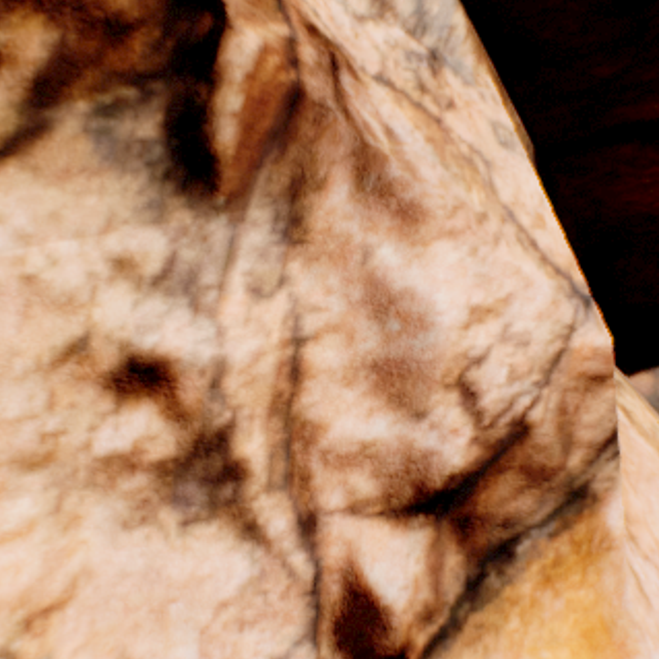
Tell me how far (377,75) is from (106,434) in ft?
11.0

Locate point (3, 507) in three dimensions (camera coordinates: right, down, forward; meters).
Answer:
(-1.97, 1.07, 3.97)

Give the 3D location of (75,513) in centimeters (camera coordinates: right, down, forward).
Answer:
(-169, 122, 436)

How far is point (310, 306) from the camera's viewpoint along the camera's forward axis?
466cm

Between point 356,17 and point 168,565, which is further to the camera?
point 356,17

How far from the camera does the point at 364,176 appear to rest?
4.65 meters

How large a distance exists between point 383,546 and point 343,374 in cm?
138

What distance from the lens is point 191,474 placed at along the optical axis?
4541 mm

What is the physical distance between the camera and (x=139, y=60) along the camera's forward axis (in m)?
3.79

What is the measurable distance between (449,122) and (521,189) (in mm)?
837

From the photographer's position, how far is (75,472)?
432cm

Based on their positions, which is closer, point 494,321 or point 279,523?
point 279,523

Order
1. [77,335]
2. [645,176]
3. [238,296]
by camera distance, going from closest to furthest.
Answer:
[77,335] < [238,296] < [645,176]

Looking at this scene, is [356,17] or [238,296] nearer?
[238,296]

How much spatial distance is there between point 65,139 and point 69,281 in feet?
2.86

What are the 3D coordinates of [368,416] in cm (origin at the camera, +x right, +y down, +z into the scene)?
(29, 64, 488)

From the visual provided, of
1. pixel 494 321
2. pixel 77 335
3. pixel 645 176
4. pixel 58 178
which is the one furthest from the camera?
pixel 645 176

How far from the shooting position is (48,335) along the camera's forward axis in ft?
13.6

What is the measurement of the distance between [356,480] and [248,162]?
7.87 ft

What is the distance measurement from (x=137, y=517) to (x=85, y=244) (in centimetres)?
186

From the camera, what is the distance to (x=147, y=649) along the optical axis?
4.64 meters

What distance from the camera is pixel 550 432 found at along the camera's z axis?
211 inches

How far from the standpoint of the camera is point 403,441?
4.98m
